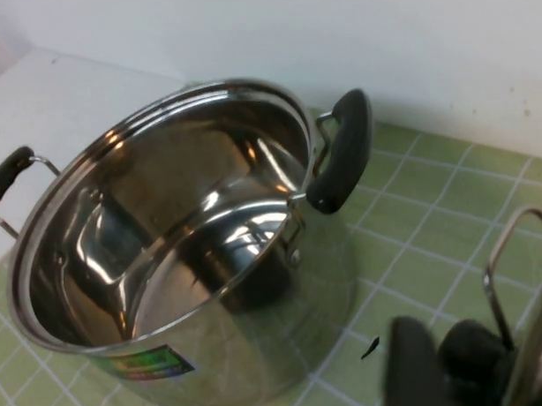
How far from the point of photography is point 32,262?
38.1cm

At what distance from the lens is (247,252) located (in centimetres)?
46.0

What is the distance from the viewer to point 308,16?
0.476m

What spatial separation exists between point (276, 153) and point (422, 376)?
1.120 feet

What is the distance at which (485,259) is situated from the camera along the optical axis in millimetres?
372

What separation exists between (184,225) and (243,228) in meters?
0.057

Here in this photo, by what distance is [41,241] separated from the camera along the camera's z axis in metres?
0.396

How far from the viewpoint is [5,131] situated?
0.887 m

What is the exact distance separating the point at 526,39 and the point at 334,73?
197 millimetres

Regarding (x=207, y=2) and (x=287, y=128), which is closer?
(x=287, y=128)

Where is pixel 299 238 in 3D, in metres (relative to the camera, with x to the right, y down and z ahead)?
(0.017, 0.021, 0.308)

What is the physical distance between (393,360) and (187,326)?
202 millimetres

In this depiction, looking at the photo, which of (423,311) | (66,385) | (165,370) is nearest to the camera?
(165,370)

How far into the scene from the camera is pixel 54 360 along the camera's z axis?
48.0 cm

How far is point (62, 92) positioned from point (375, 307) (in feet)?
2.324

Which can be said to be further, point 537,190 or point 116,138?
point 116,138

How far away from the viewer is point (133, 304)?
460 millimetres

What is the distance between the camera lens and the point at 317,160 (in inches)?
12.68

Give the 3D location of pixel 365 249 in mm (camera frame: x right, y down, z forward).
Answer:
(75, 37, 422)

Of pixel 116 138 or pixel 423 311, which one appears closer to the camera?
pixel 423 311

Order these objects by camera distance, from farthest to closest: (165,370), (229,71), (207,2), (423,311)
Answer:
1. (229,71)
2. (207,2)
3. (423,311)
4. (165,370)

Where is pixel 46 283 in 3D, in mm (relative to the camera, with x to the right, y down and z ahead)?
(-159, 57, 381)

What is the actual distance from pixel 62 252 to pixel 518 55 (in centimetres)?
35.6
